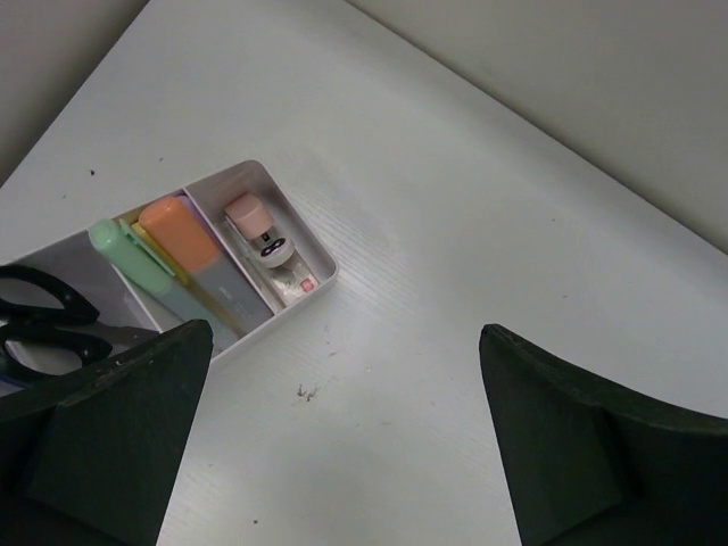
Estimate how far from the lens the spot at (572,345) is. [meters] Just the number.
0.352
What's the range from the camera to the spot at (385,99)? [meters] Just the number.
0.364
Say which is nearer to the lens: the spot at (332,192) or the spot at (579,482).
spot at (579,482)
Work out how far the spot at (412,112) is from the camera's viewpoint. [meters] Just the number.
0.364
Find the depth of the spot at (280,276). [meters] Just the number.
0.322
